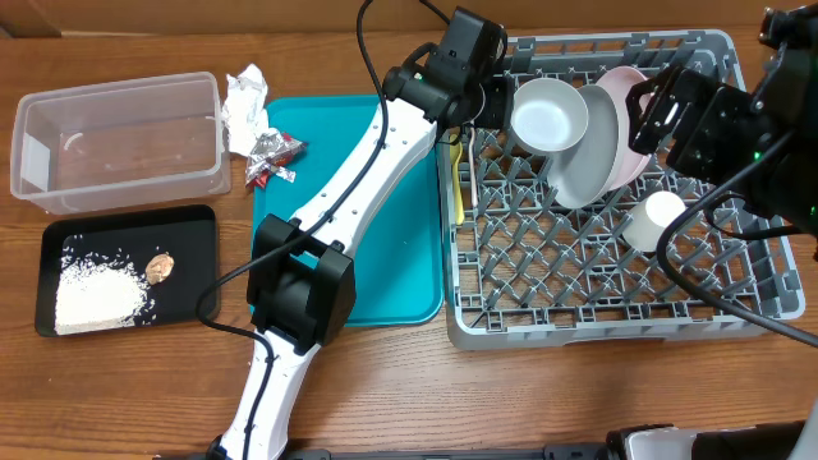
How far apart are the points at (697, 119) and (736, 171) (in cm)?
4.5
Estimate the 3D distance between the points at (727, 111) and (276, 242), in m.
0.369
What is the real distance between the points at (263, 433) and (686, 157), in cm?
50.2
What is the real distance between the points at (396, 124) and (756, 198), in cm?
32.0
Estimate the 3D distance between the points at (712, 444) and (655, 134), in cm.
24.4
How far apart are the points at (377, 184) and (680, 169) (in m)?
0.260
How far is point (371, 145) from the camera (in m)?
0.568
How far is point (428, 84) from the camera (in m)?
0.603
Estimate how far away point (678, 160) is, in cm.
42.0
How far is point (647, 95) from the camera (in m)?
0.466
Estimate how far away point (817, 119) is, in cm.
32.5
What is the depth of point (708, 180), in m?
0.431
